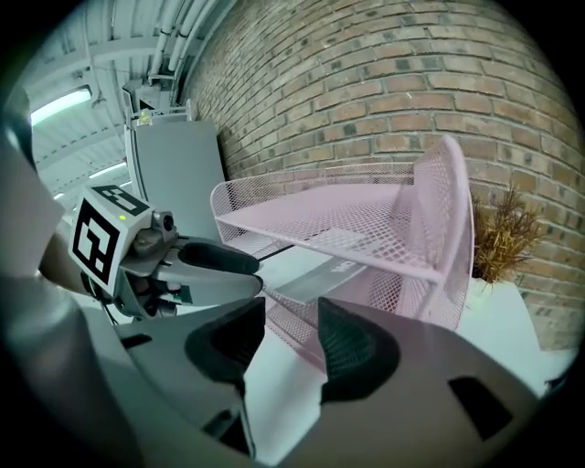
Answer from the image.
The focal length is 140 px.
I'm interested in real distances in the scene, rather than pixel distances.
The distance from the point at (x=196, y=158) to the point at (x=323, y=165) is 29.0 inches.
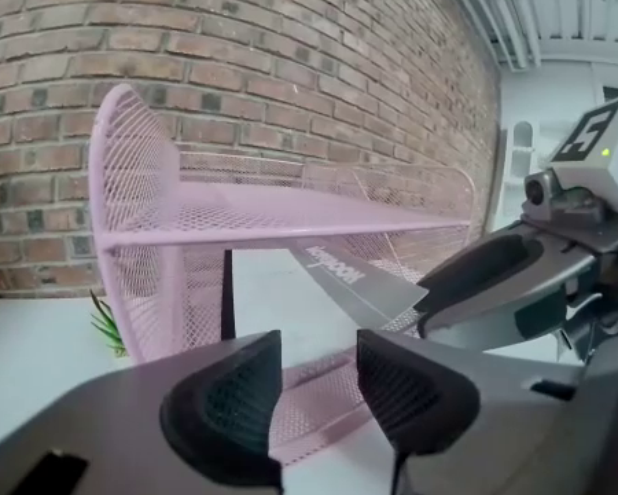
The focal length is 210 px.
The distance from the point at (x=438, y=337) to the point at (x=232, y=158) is 17.8 inches.
